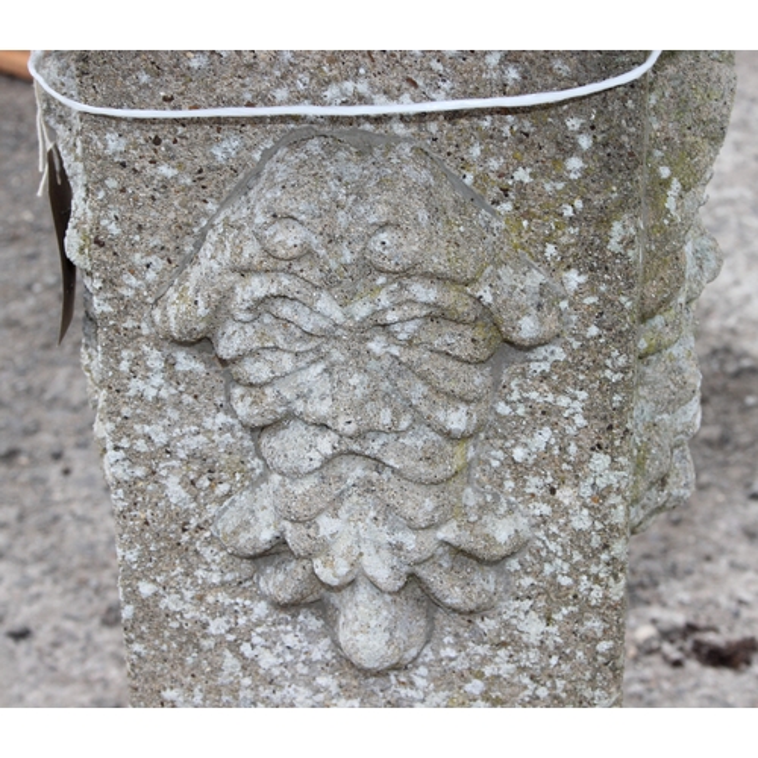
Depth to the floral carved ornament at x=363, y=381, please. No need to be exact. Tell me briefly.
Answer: The floral carved ornament at x=363, y=381 appears at a camera distance of 74 cm.
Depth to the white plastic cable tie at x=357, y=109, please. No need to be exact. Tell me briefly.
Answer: The white plastic cable tie at x=357, y=109 appears at a camera distance of 72 cm.
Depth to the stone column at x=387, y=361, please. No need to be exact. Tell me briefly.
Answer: The stone column at x=387, y=361 appears at a camera distance of 74 cm.
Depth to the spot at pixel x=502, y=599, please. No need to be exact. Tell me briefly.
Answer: The spot at pixel x=502, y=599 appears at a camera distance of 80 cm.
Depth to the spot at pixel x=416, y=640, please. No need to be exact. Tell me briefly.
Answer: The spot at pixel x=416, y=640 appears at a camera distance of 80 cm.
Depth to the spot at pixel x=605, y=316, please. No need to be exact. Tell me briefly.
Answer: The spot at pixel x=605, y=316 appears at a camera distance of 75 cm.
